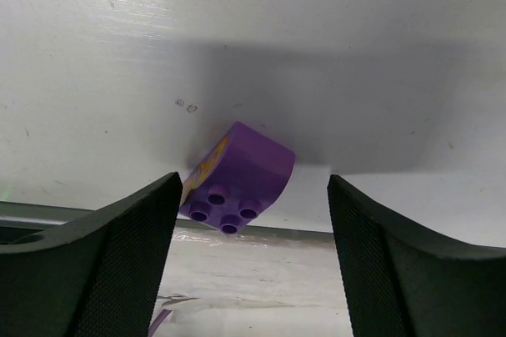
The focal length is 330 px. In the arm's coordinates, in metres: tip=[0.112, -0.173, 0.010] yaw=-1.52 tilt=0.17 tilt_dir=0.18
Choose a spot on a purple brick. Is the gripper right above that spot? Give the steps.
Purple brick: at (236, 179)
Where the gripper would land: (252, 178)
Error right in the picture ~ -0.006 m
Error up in the picture ~ 0.010 m
Picture right, in the arm's axes = (cos(yaw), sin(yaw)) = (cos(-1.52), sin(-1.52)) = (0.051, -0.999)
Picture up, in the arm's axes = (-sin(yaw), cos(yaw)) = (0.999, 0.051)
Move = error right * picture right + error up * picture up = -0.006 * (0.051, -0.999) + 0.010 * (0.999, 0.051) = (0.010, 0.007) m
New position = tip + move = (0.112, -0.173) + (0.010, 0.007) = (0.122, -0.166) m
Distance to move = sqrt(0.010**2 + 0.007**2) = 0.012 m
Lined up (within 0.02 m)? 0.012 < 0.02, so yes
